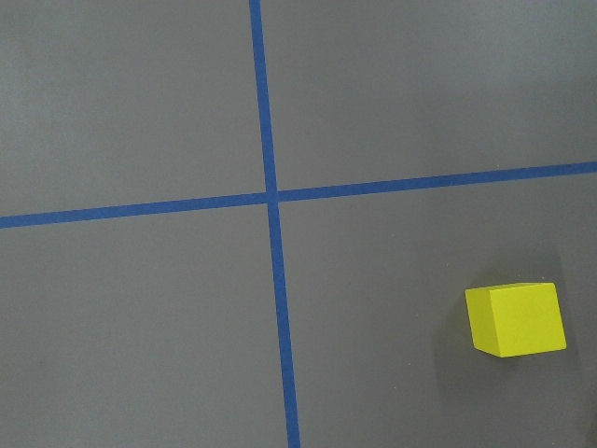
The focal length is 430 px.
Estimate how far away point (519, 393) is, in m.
0.36
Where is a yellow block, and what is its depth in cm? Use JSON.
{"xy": [515, 317], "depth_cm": 32.3}
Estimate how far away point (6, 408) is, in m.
0.36
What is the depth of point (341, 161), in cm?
38.9
